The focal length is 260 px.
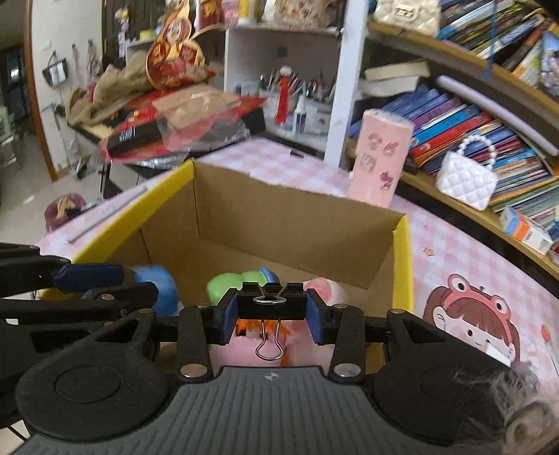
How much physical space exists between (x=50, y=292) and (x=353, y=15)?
23.62 inches

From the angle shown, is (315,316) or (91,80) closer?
(315,316)

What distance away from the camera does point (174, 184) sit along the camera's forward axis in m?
0.262

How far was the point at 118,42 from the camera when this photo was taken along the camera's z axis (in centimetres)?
141.8

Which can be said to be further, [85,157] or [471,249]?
[85,157]

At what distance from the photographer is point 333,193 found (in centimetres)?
47.8

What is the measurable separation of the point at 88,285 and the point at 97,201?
127.4 cm

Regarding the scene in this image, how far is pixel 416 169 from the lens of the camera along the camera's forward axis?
497 millimetres

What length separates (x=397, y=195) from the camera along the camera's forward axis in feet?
1.723

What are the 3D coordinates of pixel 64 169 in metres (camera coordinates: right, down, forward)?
(-2.004, -0.615, 1.912)

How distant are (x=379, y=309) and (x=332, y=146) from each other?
426 mm

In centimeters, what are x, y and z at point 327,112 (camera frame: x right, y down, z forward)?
(16.4, -34.0, 66.9)

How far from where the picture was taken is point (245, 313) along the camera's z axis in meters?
0.121

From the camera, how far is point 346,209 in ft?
0.822

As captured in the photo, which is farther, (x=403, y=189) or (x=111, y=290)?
(x=403, y=189)

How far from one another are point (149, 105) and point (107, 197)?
717 mm

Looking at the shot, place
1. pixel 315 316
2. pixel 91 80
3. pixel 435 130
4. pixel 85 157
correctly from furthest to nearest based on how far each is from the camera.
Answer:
pixel 85 157
pixel 91 80
pixel 435 130
pixel 315 316

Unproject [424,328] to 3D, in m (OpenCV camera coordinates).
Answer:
(0.053, 0.032, 0.073)

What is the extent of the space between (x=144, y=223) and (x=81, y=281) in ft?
0.353

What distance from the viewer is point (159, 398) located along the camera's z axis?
44 mm

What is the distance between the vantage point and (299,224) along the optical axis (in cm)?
28.1

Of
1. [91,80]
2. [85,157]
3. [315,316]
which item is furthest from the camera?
[85,157]

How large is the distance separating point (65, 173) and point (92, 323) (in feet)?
9.005
